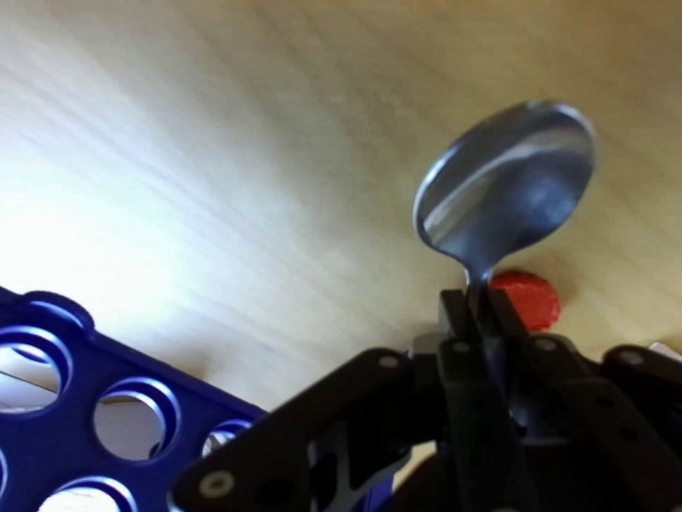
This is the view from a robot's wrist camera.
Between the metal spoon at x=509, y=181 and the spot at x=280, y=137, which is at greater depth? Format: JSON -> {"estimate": "spot at x=280, y=137"}
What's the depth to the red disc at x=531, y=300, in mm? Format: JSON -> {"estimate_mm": 187}
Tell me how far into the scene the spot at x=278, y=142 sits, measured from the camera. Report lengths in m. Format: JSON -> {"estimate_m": 0.168}
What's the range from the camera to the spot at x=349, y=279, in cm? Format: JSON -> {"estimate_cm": 20.7}
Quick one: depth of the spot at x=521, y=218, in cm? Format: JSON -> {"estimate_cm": 13.9}
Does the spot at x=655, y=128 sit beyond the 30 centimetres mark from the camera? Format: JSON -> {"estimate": false}
